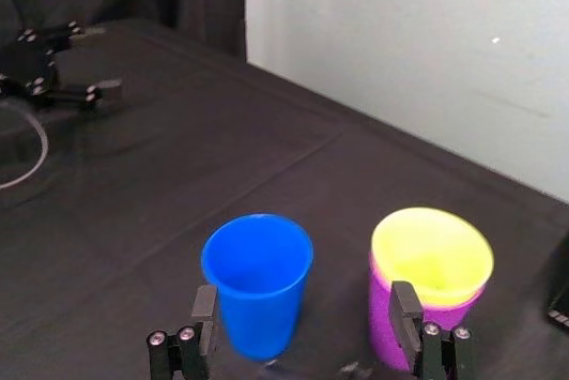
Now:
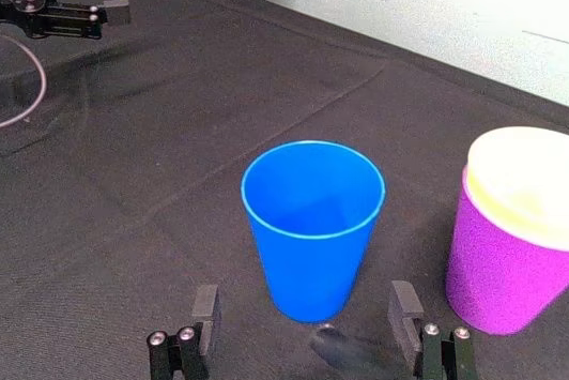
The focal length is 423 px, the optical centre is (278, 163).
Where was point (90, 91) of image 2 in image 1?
[84, 148]
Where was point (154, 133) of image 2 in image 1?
[139, 190]
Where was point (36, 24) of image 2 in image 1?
[42, 101]
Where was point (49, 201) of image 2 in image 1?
[47, 252]
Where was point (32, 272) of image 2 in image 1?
[32, 315]
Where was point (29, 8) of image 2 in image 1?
[37, 90]
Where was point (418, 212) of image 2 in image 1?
[358, 265]
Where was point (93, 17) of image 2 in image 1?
[90, 97]
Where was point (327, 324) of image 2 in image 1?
[274, 361]
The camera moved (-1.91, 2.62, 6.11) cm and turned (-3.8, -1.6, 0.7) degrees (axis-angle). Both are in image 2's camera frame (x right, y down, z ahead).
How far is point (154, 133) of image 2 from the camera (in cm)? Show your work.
Match in image 1: (139, 190)
Lens distortion: small
Corrected for the turn = (139, 190) rotated by (3.8, 1.6, -0.7) degrees = (152, 163)
Shift in y = 163 - 133 = 30 px
Pixels from centre = 163 - 163 = 0 px
Depth = (focal length × move down - pixels from centre × move ahead) / shift = (423 × 2.62 - 0 × 6.11) / 30 = (1108.26 - 0) / 30 = 1108.26 / 30 = 36.9 cm
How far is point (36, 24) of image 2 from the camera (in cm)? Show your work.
Match in image 1: (42, 101)
Lens distortion: small
Corrected for the turn = (42, 101) rotated by (3.8, 1.6, -0.7) degrees = (54, 76)
Shift in y = 76 - 24 = 52 px
Pixels from centre = 76 - 163 = -87 px
Depth = (focal length × move down - pixels from centre × move ahead) / shift = (423 × 2.62 - (-87) × 6.11) / 52 = (1108.26 - (-531.57)) / 52 = 1639.83 / 52 = 31.5 cm
